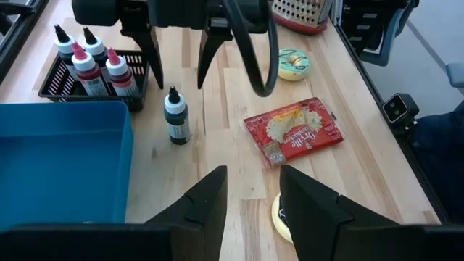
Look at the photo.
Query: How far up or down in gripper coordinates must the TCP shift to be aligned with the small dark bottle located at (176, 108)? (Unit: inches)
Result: down: 0.9 inches
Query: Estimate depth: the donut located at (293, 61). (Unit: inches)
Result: 19.5 inches
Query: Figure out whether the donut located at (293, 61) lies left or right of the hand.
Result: right
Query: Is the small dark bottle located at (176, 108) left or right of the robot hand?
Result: left
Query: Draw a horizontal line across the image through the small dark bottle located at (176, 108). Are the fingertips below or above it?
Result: below
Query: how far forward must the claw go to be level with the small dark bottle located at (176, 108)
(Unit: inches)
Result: 8.4 inches
